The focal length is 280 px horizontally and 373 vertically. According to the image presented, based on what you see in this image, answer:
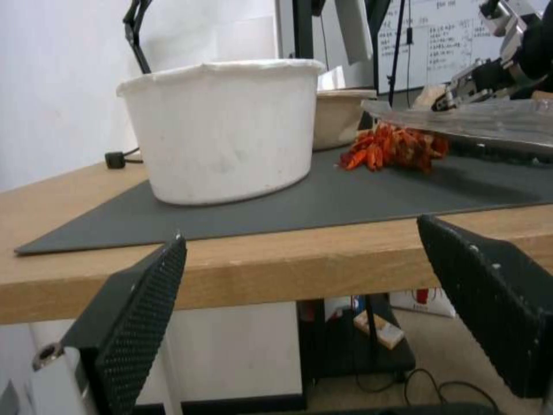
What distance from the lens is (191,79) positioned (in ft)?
0.759

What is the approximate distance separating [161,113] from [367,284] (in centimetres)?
20.4

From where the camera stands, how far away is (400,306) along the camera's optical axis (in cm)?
140.8

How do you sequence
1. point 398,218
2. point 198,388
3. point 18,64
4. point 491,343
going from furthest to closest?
point 198,388 → point 18,64 → point 398,218 → point 491,343

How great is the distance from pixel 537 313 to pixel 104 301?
0.108m

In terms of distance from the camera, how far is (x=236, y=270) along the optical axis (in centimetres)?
15.8

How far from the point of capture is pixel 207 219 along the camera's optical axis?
0.230 metres

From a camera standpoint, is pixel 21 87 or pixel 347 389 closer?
pixel 21 87

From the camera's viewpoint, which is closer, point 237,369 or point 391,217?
point 391,217

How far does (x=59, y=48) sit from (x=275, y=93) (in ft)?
2.892

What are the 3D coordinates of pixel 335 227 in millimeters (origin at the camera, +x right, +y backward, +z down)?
(39, -184, 9)

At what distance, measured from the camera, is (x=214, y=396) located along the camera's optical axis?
1033mm

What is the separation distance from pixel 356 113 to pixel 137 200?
34.8cm

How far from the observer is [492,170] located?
0.825 ft

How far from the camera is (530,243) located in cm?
13.7

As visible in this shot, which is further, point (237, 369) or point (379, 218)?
point (237, 369)

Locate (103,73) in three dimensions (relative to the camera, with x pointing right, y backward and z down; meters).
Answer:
(-0.503, -0.816, -0.297)

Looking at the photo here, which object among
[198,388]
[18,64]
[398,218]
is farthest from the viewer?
[198,388]

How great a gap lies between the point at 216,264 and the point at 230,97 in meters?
0.123

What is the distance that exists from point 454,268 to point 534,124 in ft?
0.412

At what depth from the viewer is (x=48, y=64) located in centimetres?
81.9

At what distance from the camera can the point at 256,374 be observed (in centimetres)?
100.5

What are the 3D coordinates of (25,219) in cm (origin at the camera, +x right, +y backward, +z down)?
(-27.8, -30.8, 0.9)
